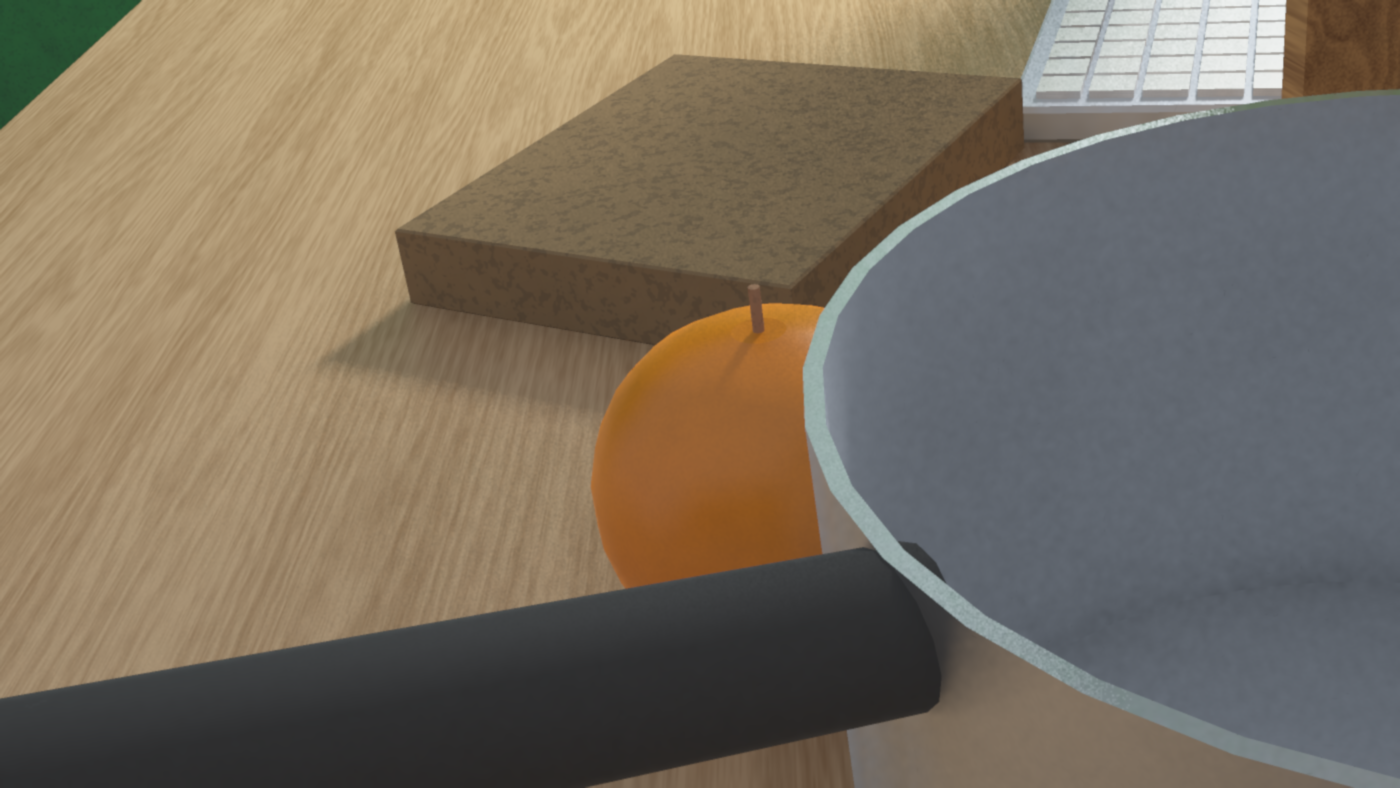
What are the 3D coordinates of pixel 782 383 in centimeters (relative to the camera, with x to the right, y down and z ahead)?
(1.7, -0.2, 34.2)

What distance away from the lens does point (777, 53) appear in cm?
75.5

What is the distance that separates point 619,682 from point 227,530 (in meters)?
0.291

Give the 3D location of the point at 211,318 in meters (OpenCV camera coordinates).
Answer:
(-0.167, -0.026, 0.580)

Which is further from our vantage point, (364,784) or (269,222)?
(269,222)

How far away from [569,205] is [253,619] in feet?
0.630

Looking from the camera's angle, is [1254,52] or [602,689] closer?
[602,689]

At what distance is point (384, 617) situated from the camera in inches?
16.27

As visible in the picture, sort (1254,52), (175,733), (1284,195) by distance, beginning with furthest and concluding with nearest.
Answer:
(1254,52)
(1284,195)
(175,733)

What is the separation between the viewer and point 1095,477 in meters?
0.352

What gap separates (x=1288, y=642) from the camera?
1.175 feet

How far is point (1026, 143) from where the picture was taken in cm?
62.8

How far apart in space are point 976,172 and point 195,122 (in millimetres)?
375

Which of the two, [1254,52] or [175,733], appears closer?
[175,733]

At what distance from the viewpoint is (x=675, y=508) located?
0.341 meters

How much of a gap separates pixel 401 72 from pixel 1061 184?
534 mm

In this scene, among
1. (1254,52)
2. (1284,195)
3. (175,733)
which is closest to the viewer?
(175,733)

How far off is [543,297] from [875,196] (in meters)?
0.109

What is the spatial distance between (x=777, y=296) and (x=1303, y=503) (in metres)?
0.170

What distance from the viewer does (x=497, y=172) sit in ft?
1.937

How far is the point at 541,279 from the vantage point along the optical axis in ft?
1.747

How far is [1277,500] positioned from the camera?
365mm

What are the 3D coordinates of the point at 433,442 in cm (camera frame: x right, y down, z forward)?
(-7.6, 1.4, 48.6)
